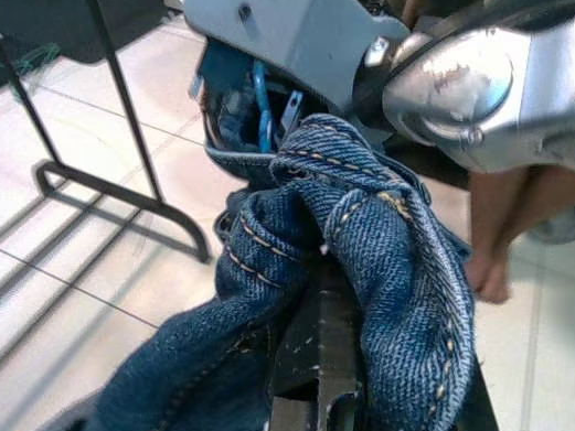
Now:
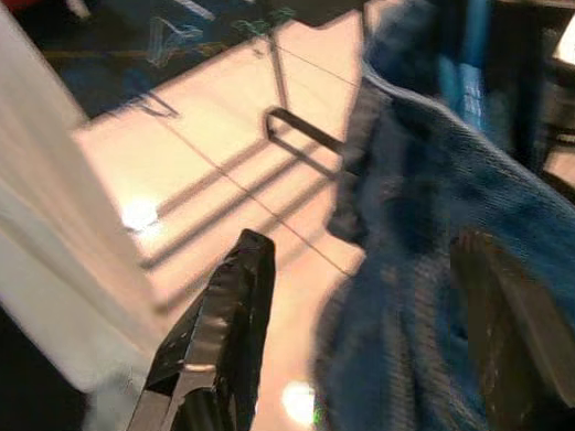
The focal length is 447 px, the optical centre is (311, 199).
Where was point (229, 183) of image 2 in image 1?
[0, 256]
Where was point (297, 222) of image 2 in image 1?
[94, 283]
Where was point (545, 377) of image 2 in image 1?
on the gripper
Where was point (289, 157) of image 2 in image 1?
[74, 211]
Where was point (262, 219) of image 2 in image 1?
[50, 290]
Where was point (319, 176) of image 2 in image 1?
[112, 228]
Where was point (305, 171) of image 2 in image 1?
[95, 225]
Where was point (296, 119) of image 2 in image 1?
[72, 171]
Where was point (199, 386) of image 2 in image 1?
on the gripper
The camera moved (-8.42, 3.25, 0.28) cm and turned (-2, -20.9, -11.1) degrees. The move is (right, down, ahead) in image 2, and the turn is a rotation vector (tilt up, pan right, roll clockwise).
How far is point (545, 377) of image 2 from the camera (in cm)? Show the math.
Match in image 1: it moves with the camera, so can't triangulate
Depth by eye: about 6.5 cm
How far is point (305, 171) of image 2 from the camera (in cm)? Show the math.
Match in image 1: (95, 225)
Lens distortion: small
Corrected for the turn = (95, 225) rotated by (2, 20.9, 11.1) degrees = (272, 184)
Parallax in x = 272 - 305 = -33 px
Pixels from centre = 272 - 311 = -39 px
Depth = (focal length * move right - pixels from centre * move ahead) / parallax = (447 * (-8.42) - (-39) * 0.28) / (-33) = (-3763.74 - (-10.92)) / (-33) = -3752.82 / (-33) = 113.7 cm
